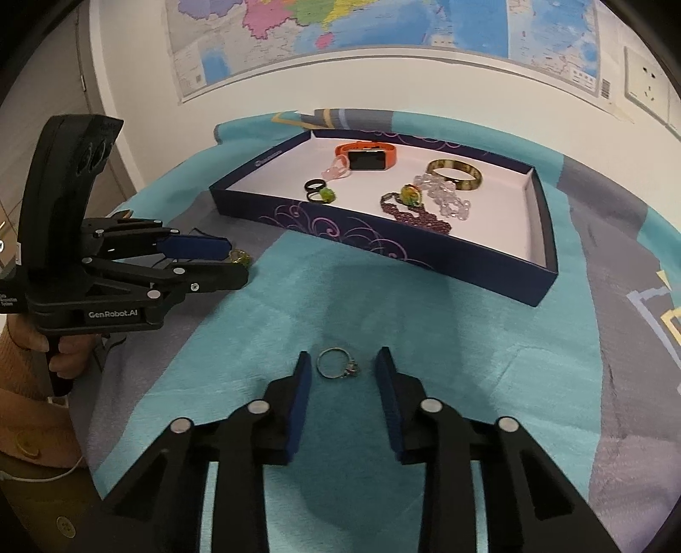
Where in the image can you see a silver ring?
(336, 363)

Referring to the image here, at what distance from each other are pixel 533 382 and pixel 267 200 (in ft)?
0.720

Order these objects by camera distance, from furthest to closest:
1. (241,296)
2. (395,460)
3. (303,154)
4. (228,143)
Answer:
(228,143)
(303,154)
(241,296)
(395,460)

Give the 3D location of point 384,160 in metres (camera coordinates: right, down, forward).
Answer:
(0.045, -0.143, 0.251)

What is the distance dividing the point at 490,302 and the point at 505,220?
101 millimetres

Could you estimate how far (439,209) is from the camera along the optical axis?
0.672 feet

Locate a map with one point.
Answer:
(383, 25)

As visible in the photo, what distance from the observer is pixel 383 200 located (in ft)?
0.709

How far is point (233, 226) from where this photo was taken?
0.739 feet

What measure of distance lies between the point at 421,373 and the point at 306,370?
56 mm

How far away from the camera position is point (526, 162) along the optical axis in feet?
0.825

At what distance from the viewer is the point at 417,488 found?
3.35 inches

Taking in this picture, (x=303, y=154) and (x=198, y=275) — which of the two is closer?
(x=198, y=275)

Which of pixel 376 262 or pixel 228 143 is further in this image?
pixel 228 143

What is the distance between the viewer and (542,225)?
6.12 inches

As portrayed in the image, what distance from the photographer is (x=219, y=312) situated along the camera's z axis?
0.522 ft

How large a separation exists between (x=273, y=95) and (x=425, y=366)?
1.749ft

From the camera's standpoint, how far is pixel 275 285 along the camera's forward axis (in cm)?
17.0

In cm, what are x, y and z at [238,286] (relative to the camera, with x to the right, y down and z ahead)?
(-6.8, -0.5, 16.3)
